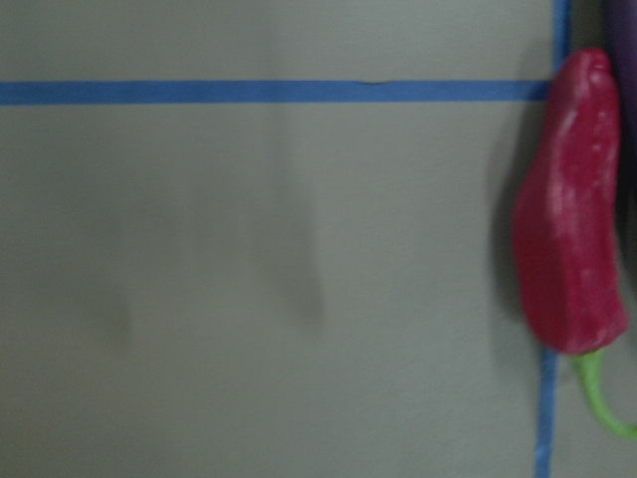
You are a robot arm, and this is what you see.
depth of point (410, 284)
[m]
0.236 m
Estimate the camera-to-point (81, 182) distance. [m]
0.210 m
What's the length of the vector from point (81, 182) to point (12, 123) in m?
0.038 m
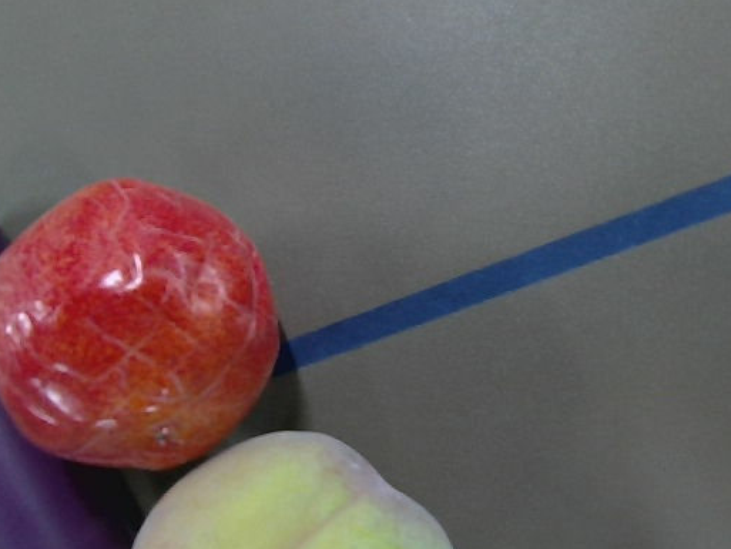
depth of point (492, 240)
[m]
0.203 m
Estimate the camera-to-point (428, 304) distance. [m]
0.205 m
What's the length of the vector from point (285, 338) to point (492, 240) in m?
0.072 m
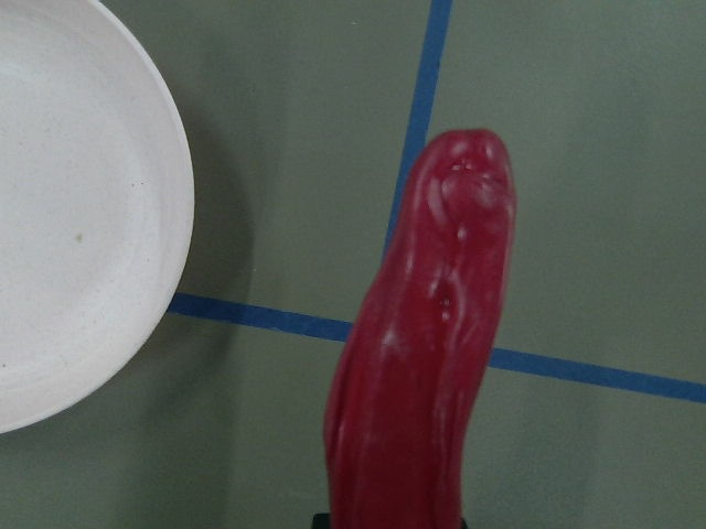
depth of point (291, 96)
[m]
0.237 m
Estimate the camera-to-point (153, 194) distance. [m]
0.225 m
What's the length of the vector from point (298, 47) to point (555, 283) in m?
0.167 m
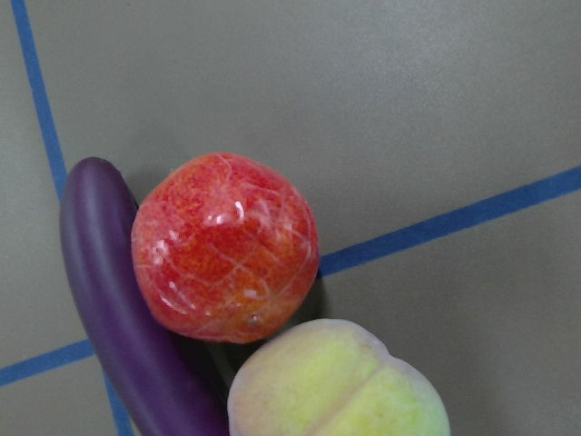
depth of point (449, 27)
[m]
0.204 m
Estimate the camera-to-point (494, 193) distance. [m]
0.192 m
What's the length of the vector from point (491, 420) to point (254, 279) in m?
0.126 m
